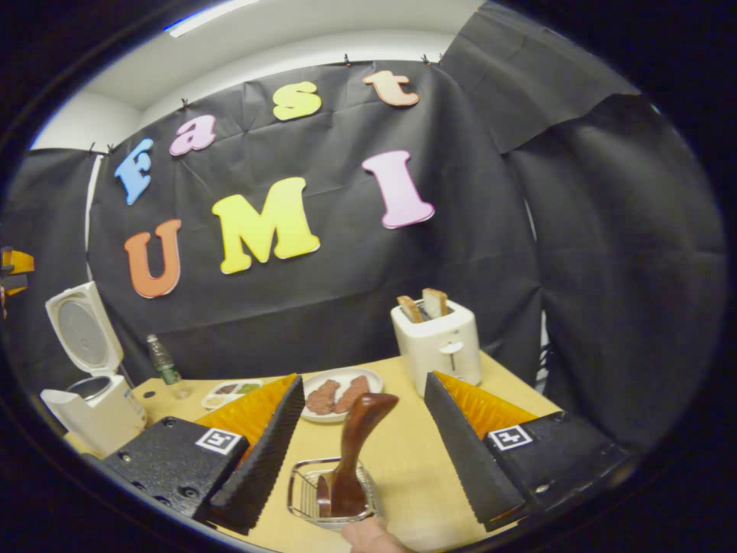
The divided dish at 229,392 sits 507 mm from the camera.
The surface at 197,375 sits 735 mm from the camera.
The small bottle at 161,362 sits 456 mm from the camera.
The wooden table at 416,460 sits 241 mm from the camera.
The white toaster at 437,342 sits 367 mm from the camera.
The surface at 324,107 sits 760 mm from the camera.
